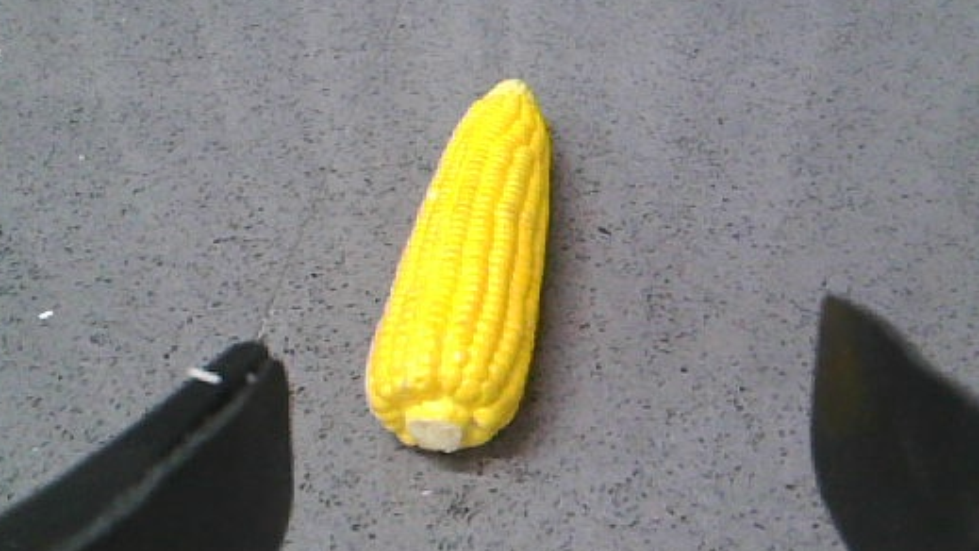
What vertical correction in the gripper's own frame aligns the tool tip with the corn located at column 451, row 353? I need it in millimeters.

It's 84 mm down in the gripper's frame.

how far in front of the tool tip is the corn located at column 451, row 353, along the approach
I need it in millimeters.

140 mm more.

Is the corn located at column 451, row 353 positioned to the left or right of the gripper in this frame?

The answer is left.

